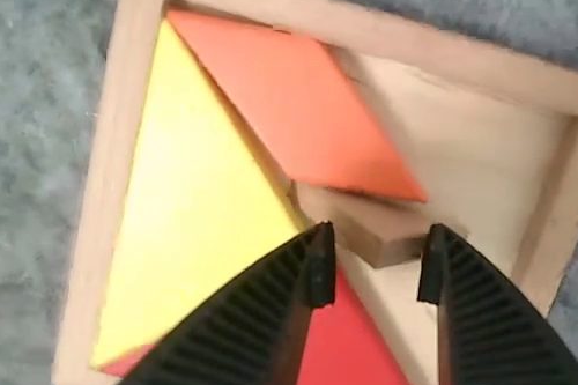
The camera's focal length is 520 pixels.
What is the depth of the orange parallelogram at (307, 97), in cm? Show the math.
Physical size ≈ 2.6 cm
Endpoints: (258, 136), (342, 70)
Apparent size = √((342 - 258)² + (136 - 70)²) = 107 px
Depth = focal length × physical size / apparent size = 520 × 2.6 / 107 = 12.6 cm
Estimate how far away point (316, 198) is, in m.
0.136
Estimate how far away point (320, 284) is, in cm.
11.5
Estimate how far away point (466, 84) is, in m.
0.131
